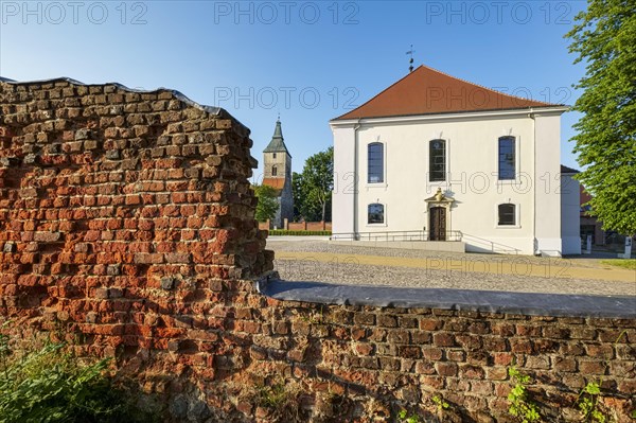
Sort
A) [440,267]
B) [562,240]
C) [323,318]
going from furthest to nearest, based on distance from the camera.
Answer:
[562,240] → [440,267] → [323,318]

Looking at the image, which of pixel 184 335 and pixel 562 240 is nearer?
pixel 184 335

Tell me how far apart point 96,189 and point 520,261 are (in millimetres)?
15730

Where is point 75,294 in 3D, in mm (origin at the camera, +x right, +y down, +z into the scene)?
(-1861, 635, 2291)

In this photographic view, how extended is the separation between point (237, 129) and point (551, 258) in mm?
19232

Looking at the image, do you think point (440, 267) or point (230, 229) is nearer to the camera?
point (230, 229)

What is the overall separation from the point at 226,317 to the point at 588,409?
231 centimetres

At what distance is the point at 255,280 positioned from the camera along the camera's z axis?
2.15m

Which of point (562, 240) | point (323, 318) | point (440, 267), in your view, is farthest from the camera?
point (562, 240)

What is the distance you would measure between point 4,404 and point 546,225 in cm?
2159

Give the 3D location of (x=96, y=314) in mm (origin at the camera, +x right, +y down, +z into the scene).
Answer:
(-1662, 773, 2242)

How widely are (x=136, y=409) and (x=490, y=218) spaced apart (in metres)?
19.8

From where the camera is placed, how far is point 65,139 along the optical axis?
2.32m

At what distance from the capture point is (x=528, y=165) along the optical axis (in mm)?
17891

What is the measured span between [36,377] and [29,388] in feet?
0.50

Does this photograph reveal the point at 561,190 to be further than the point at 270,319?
Yes

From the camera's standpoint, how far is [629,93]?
499 inches

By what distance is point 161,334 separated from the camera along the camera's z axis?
7.15 feet

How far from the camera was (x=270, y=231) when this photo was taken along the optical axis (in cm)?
3434

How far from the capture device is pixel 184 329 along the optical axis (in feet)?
7.09

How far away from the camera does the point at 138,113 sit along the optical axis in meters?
2.23

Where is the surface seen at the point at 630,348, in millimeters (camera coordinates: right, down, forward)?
(1838, 805, 1756)

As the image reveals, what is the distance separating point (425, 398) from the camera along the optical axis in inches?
75.0
